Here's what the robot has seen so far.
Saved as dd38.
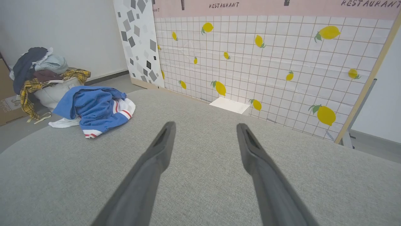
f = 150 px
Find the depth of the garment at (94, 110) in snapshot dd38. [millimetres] 391 mm
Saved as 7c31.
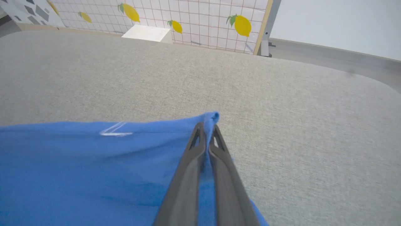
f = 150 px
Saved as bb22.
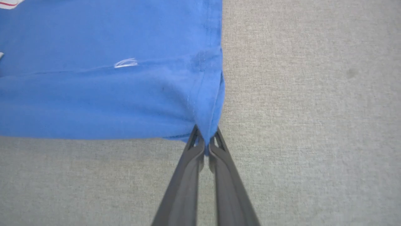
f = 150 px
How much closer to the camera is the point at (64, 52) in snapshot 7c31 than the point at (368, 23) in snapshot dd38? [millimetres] 196 mm
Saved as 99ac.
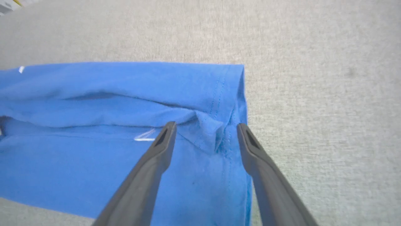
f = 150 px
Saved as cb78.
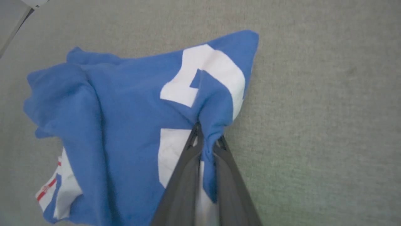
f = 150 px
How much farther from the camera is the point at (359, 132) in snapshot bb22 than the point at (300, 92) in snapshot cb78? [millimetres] 27 mm
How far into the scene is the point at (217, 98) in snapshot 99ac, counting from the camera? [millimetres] 131 mm
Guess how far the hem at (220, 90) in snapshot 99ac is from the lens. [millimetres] 132 mm
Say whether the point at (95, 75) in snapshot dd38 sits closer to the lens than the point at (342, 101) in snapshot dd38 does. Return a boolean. false
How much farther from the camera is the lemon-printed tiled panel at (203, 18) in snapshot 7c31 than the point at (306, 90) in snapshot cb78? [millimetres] 621 mm
